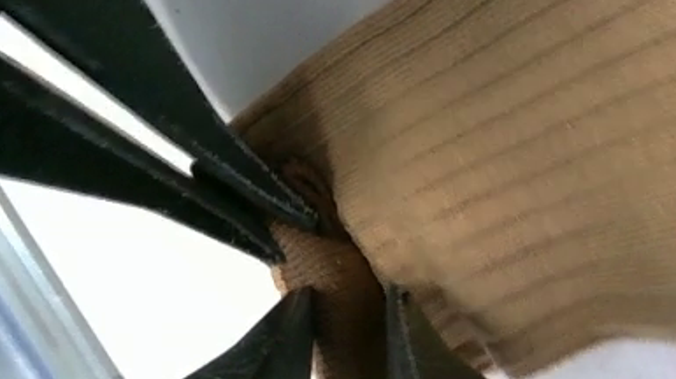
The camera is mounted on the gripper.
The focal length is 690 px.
Q1. Which direction, left or right, aligns the end effector with the long tan-brown ribbed sock @ x=632, y=120? Tell me briefly.
A1. Right, that's it.

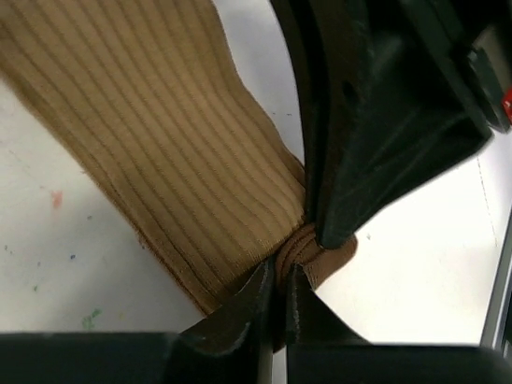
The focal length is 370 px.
Q2. Which direction, left or right, aligns the end effector with the ribbed tan-brown fabric sock @ x=132, y=79? Tell me briefly.
A2. Left, that's it.

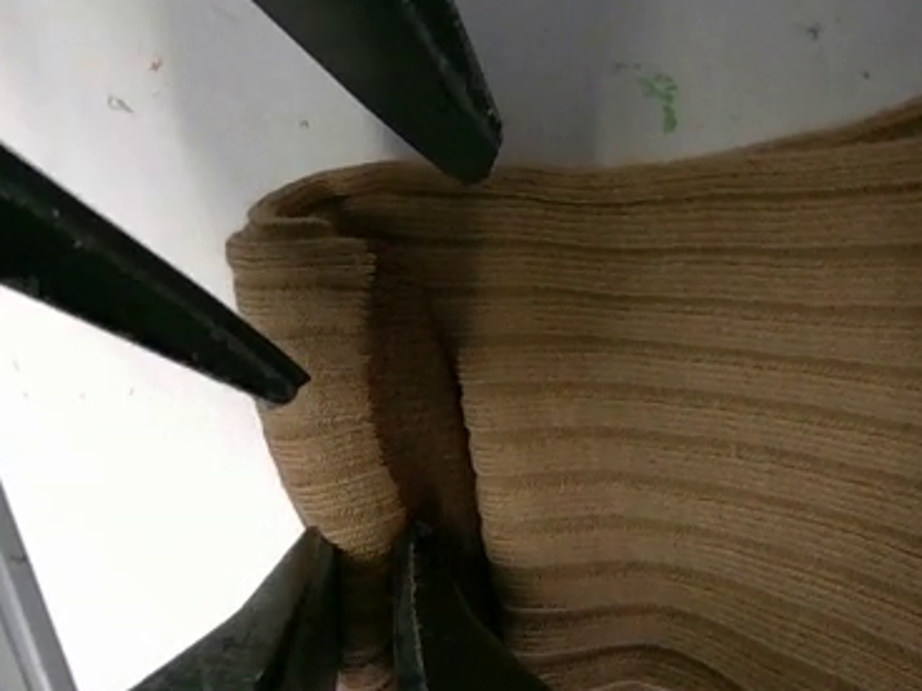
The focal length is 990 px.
Q3. Which direction, left or right, aligns the end effector with the long tan-brown sock @ x=797, y=426? Tell me briefly.
A3. Right, that's it.

